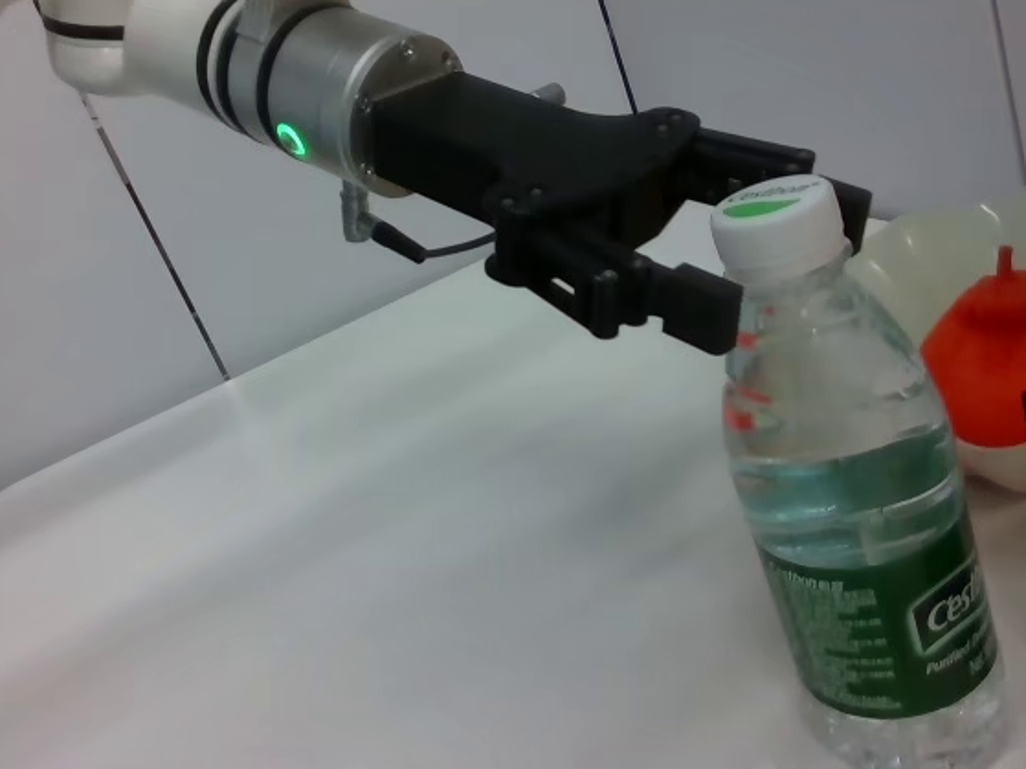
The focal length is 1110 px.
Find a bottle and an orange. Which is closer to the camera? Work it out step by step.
Bottle: pixel (863, 522), depth ~ 29.7 cm
Orange: pixel (1001, 349), depth ~ 42.1 cm
Depths: 29.7 < 42.1
Closer to the camera: bottle
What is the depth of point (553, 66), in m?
0.91
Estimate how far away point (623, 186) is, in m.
0.33
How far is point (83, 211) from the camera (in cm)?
81.8
